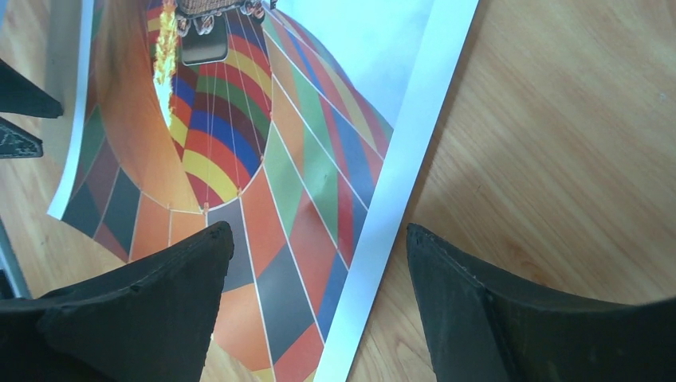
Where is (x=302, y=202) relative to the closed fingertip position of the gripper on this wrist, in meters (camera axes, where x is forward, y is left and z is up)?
(0.027, 0.010, 0.011)

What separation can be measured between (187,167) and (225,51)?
0.254 ft

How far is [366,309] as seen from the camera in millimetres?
162

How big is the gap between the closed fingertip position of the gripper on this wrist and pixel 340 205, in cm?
2.0

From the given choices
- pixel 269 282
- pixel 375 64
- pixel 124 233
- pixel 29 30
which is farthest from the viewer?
pixel 29 30

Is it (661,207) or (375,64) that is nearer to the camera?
(661,207)

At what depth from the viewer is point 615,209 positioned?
11.1 centimetres

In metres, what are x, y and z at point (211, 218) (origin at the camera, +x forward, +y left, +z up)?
(0.214, 0.077, -0.018)

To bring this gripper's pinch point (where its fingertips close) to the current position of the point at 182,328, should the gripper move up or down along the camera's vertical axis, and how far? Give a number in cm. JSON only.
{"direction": "down", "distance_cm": 2.3}

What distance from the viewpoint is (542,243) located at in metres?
0.12

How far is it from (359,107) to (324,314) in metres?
0.10

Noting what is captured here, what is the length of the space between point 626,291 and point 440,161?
0.245 ft

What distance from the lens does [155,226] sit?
9.72 inches

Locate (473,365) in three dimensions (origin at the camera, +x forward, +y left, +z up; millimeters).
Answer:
(81, -33, -42)

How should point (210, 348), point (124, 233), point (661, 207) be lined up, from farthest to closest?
point (124, 233) > point (210, 348) > point (661, 207)

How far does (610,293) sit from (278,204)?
0.472ft

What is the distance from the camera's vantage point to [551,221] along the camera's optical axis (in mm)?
120

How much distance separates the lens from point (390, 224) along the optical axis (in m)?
0.15

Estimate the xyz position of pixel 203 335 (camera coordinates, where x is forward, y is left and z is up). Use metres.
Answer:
(0.115, 0.044, -0.050)

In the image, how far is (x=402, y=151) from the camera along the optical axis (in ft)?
0.48

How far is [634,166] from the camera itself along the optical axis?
0.354 ft

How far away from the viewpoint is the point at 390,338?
6.27 inches

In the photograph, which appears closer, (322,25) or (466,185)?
(466,185)

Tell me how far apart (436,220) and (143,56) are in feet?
0.74

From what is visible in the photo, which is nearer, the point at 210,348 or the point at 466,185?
the point at 466,185

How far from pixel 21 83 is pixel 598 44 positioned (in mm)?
381

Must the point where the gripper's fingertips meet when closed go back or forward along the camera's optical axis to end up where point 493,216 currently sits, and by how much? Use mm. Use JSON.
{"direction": "back", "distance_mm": 20}
